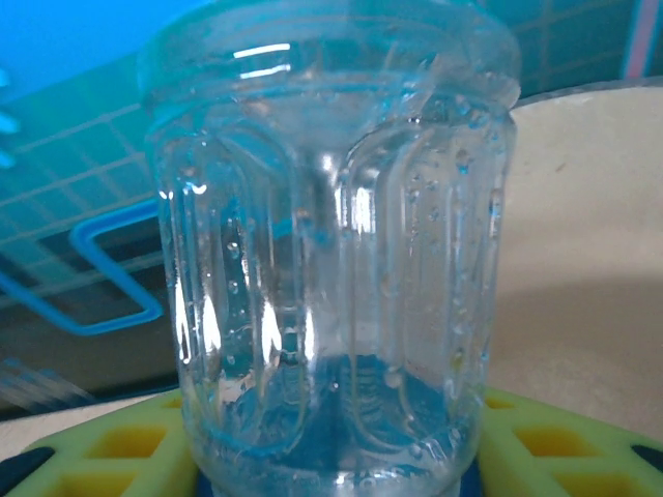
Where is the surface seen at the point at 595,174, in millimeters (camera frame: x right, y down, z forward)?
(150, -45, 230)

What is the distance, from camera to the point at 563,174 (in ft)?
0.781

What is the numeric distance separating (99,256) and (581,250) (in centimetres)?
41.0

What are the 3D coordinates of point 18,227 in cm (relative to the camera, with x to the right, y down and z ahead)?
(-28.5, -2.3, 36.3)

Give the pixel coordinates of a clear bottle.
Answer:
[332,260]

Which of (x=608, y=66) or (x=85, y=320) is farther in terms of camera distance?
(x=85, y=320)

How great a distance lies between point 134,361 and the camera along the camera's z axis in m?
0.544

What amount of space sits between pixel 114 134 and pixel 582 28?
12.85 inches

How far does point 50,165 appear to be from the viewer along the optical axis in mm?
317

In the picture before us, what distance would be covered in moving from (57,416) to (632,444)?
29.74 inches

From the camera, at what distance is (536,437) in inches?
2.65

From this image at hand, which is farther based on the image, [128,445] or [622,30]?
[622,30]

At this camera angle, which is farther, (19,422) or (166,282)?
(19,422)

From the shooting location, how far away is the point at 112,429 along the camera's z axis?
67 mm

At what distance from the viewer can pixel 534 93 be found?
281 mm

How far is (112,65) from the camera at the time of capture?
0.263 m

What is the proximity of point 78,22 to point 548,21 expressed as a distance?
0.943 feet

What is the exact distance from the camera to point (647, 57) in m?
0.264
